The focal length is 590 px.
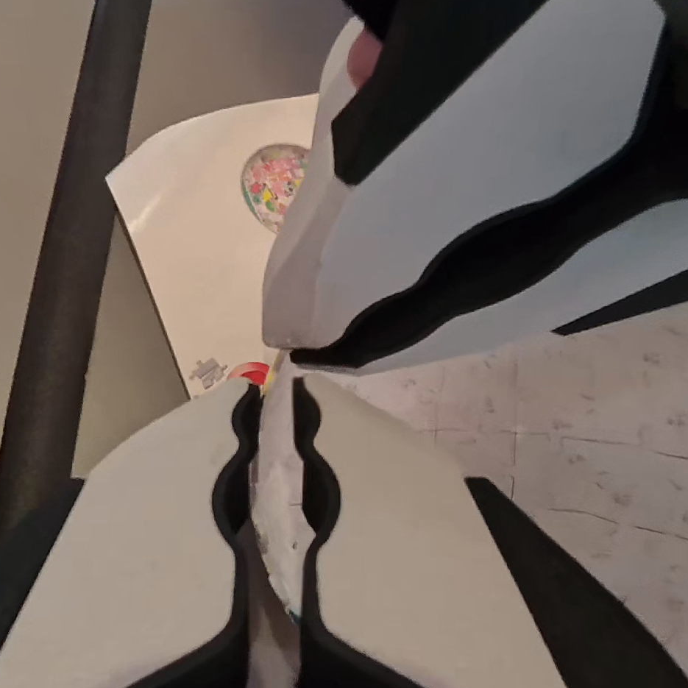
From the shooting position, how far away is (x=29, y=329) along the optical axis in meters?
0.206

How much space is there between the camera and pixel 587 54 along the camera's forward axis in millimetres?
81

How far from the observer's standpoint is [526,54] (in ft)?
0.264

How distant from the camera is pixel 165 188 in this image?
23.7 centimetres

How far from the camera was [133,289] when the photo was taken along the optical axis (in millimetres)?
226

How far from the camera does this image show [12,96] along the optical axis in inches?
9.65

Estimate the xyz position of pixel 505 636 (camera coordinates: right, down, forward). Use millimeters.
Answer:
(19, 35, 68)

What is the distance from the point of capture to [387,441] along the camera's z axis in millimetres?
104

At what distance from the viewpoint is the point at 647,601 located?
0.165 m

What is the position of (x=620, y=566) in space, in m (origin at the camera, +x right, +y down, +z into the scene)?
(0.080, 0.068, 0.176)

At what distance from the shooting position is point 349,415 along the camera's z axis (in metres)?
0.110
